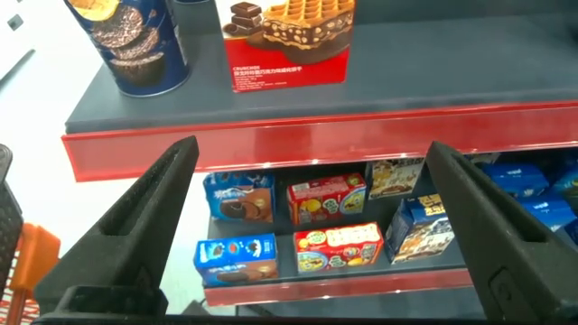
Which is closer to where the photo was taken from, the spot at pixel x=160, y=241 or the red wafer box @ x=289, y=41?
the spot at pixel x=160, y=241
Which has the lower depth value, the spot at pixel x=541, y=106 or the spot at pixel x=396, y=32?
the spot at pixel x=541, y=106
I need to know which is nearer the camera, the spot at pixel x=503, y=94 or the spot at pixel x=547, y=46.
the spot at pixel x=503, y=94
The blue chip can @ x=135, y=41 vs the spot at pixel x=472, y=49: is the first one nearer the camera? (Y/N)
Y
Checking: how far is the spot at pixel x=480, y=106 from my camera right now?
approx. 238 mm
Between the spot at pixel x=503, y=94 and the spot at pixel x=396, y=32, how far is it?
approx. 123 mm
